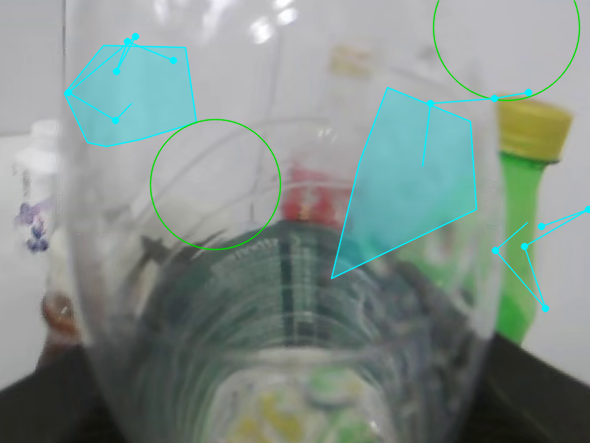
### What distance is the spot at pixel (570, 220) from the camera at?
31.6 centimetres

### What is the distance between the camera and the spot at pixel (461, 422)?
7.9 centimetres

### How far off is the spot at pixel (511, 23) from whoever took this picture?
31.6 centimetres

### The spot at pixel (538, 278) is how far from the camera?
34.0 centimetres

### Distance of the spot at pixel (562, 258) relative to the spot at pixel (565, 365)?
8.2 centimetres

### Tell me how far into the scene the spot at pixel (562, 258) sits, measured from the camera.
32.5 centimetres

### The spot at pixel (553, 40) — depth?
30.7 centimetres

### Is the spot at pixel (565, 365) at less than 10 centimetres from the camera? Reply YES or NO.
NO

